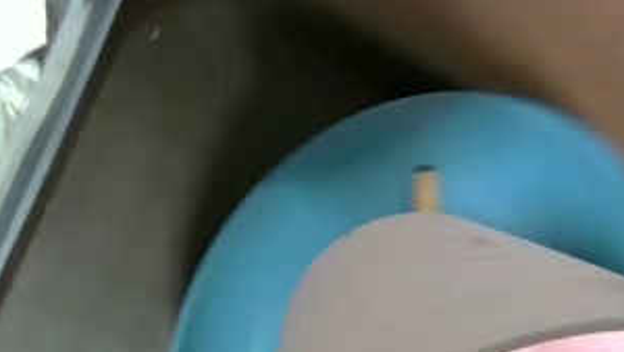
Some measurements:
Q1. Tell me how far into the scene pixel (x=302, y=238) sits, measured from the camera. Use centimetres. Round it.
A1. 24 cm

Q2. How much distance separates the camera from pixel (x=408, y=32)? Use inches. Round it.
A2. 11 in

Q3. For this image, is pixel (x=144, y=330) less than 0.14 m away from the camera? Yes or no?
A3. no

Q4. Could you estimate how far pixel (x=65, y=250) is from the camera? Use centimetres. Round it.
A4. 22 cm

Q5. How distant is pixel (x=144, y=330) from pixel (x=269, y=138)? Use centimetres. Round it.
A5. 8 cm

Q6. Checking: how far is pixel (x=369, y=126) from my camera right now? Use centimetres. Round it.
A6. 21 cm

